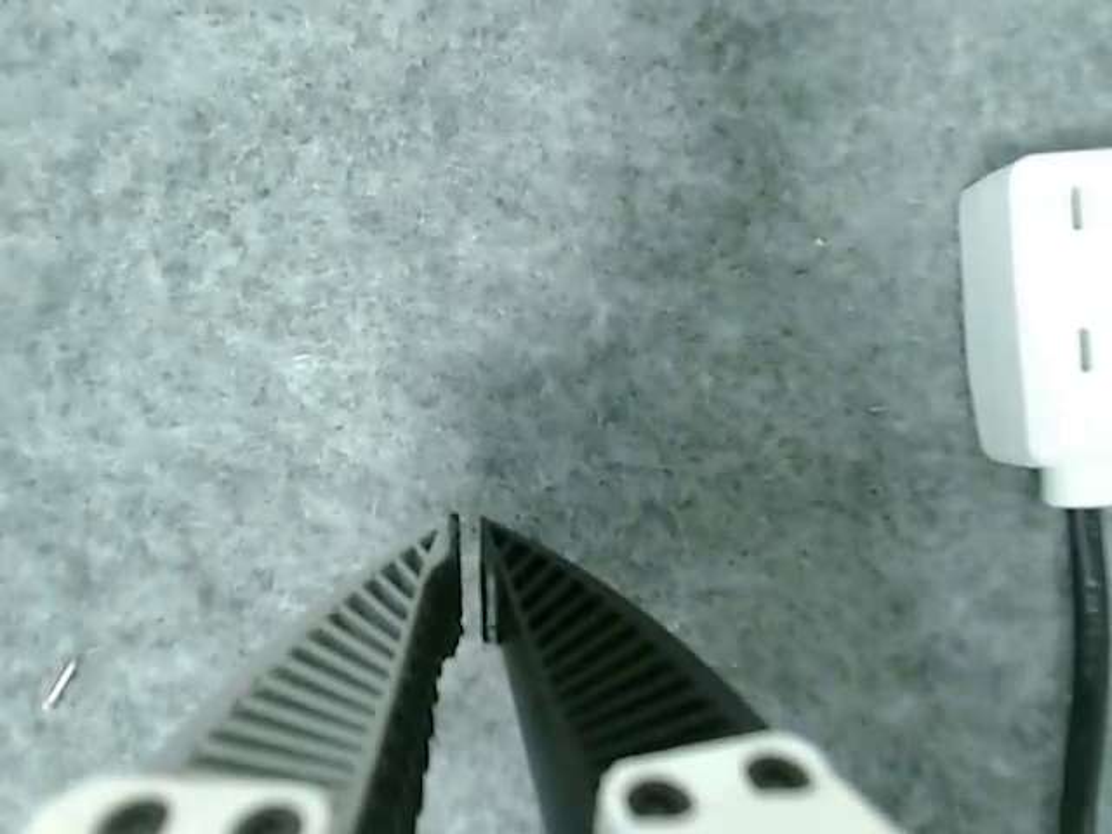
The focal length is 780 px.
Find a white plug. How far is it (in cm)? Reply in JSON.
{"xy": [1036, 218], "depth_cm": 12.2}
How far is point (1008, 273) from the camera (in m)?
0.126
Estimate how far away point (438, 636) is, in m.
0.107
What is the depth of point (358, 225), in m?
0.144
